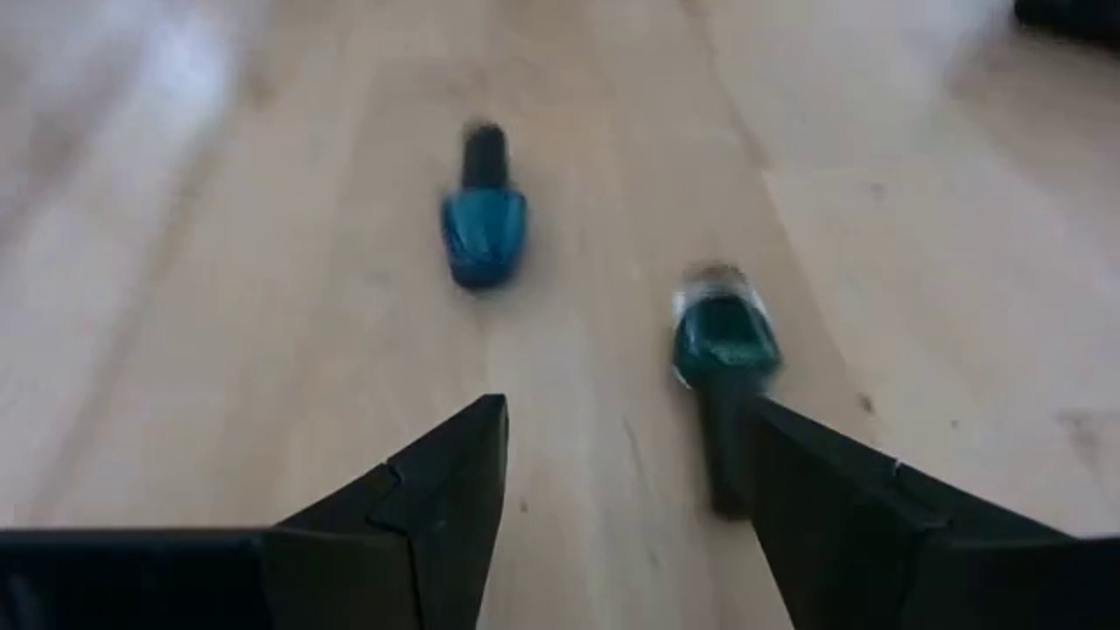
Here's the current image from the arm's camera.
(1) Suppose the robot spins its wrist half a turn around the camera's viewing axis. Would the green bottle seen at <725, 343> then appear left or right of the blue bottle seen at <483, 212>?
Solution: left
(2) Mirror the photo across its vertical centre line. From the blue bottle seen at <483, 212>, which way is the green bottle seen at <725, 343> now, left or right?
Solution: left
